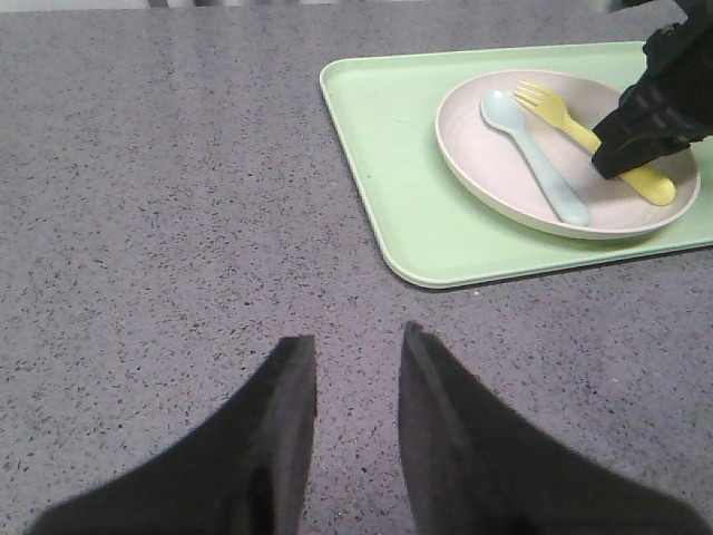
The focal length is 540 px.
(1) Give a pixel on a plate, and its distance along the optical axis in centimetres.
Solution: 507,166, 42.8 centimetres
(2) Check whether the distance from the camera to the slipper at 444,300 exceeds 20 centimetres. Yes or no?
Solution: Slipper not found
